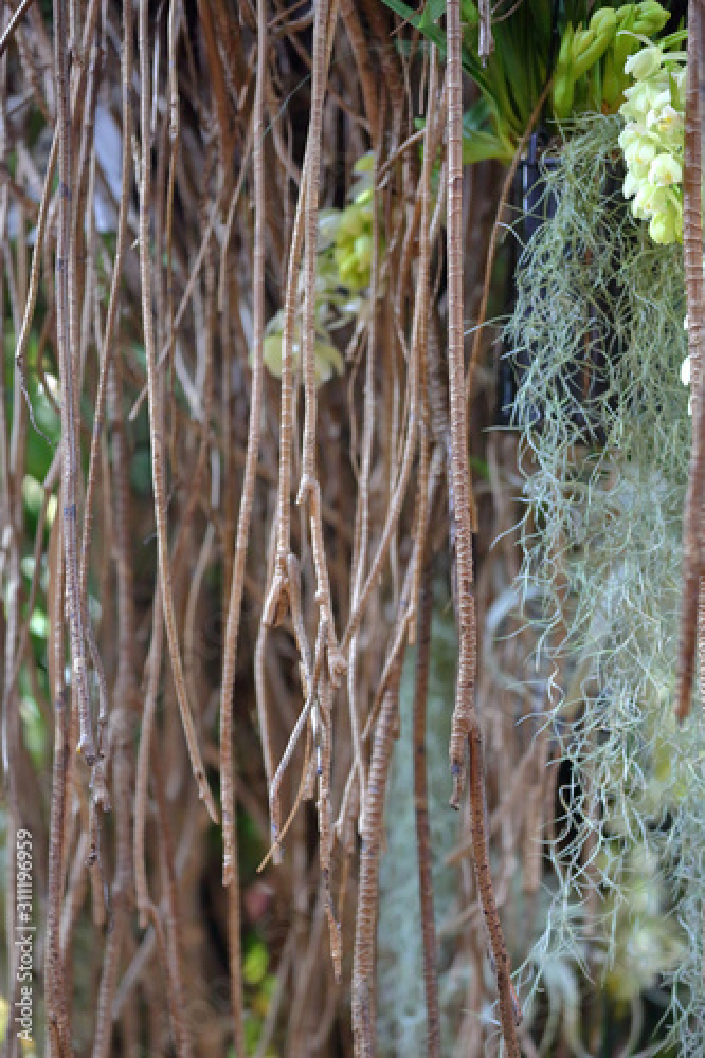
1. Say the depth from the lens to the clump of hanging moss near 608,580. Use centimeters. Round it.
Depth: 113 cm.
